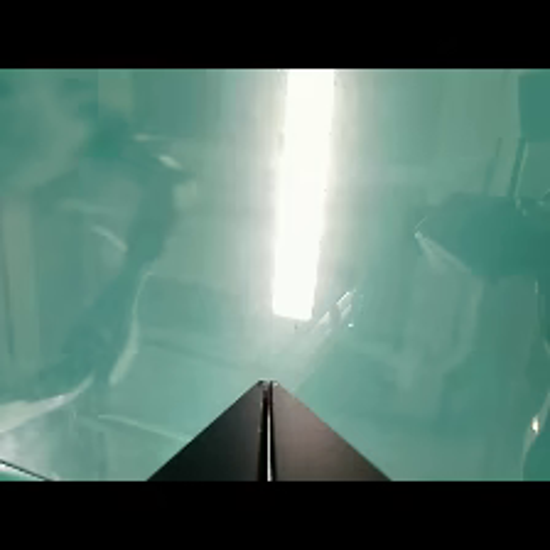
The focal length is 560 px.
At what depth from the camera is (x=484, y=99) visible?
231 millimetres

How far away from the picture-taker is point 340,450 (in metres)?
0.117

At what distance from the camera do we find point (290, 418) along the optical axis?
13.5 cm

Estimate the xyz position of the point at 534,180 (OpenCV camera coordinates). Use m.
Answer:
(0.122, -0.052, 0.234)

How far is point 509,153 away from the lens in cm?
23.5

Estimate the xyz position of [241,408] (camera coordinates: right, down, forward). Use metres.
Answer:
(0.001, 0.026, 0.142)

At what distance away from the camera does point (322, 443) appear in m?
0.121

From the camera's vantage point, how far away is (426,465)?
0.973 ft

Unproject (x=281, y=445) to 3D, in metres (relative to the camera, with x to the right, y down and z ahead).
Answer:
(0.009, 0.030, 0.122)

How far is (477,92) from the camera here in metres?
0.232

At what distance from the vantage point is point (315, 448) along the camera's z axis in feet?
0.389

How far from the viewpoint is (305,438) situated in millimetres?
124
